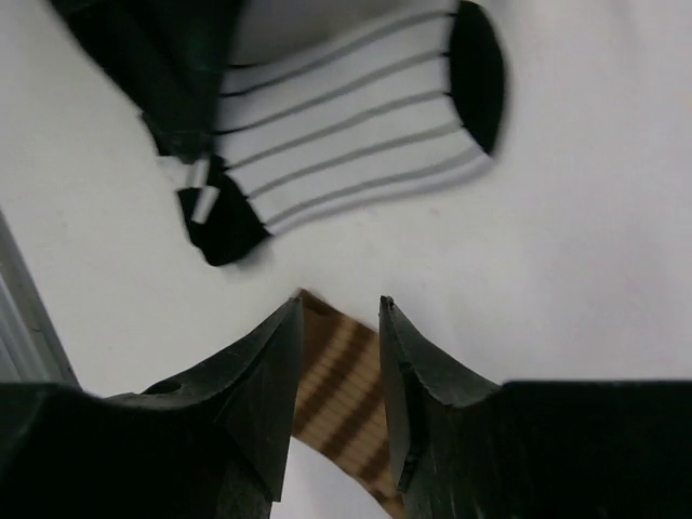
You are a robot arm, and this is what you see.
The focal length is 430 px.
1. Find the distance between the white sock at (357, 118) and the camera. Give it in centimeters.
21.9 centimeters.
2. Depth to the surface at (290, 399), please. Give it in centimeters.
12.9 centimeters.
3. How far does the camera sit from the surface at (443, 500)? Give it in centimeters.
6.1 centimeters.
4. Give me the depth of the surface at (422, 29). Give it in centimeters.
20.8 centimeters.
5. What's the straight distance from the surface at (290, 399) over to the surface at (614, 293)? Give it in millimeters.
182 millimeters.
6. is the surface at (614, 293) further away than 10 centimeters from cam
Yep.
